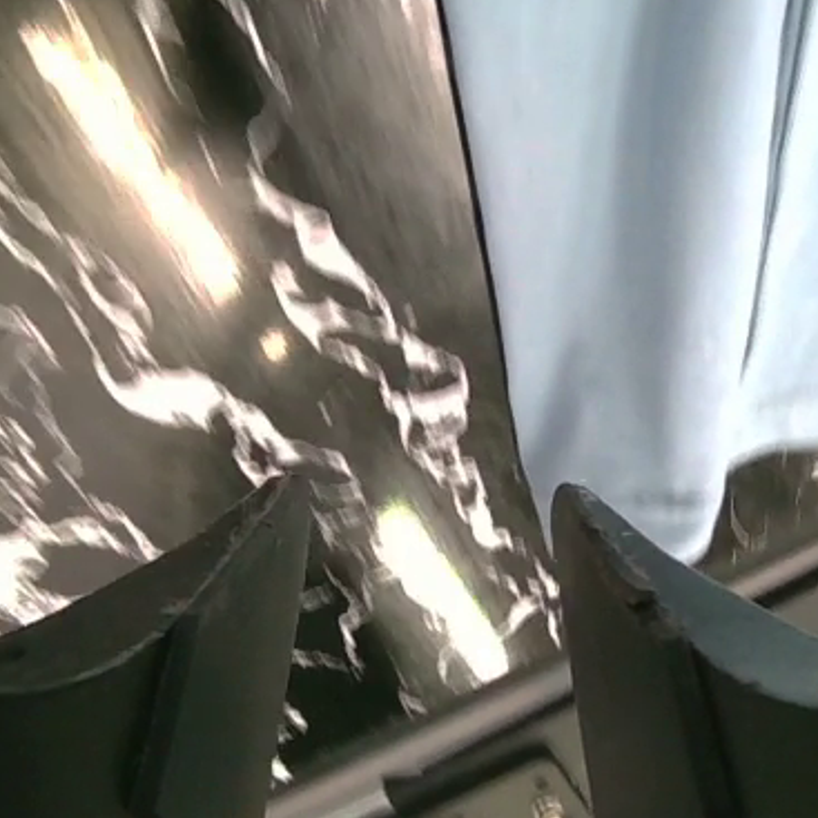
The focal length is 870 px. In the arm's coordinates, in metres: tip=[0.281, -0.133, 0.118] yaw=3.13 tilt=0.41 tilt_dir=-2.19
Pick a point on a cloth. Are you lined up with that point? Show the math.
Cloth: at (772, 79)
Spot straight below the gripper: (339, 260)
Error right in the picture: about 0.120 m
Error up in the picture: about 0.047 m
Picture right, in the arm's axes = (cos(yaw), sin(yaw)) = (cos(3.13), sin(3.13)) = (-1.000, 0.012)
Picture up, in the arm's axes = (-sin(yaw), cos(yaw)) = (-0.012, -1.000)
Move = error right * picture right + error up * picture up = 0.120 * (-1.000, 0.012) + 0.047 * (-0.012, -1.000) = (-0.121, -0.046) m
Target = tip + move = (0.281, -0.133) + (-0.121, -0.046) = (0.160, -0.179) m
Distance to move = sqrt((-0.121)^2 + (-0.046)^2) = 0.129 m
Lined up (within 0.02 m)? 0.129 >= 0.02, so no
